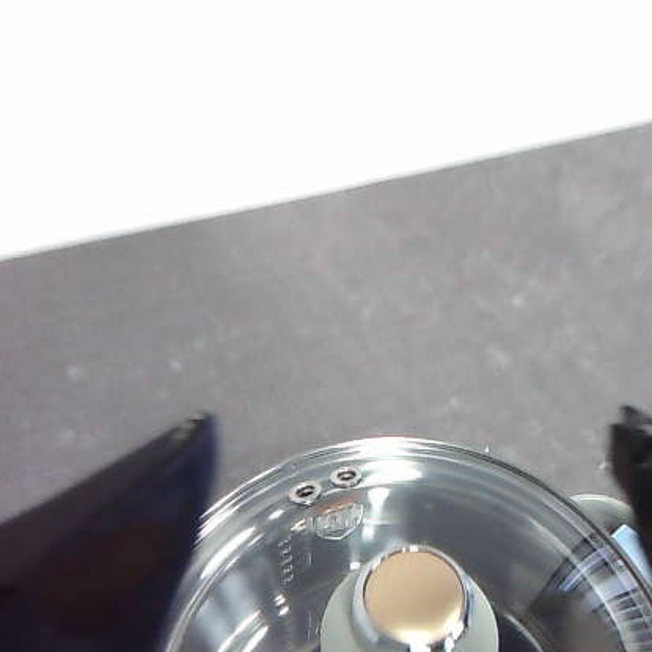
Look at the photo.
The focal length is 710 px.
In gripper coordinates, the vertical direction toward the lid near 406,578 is down.
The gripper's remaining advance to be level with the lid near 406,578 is 4.1 in.
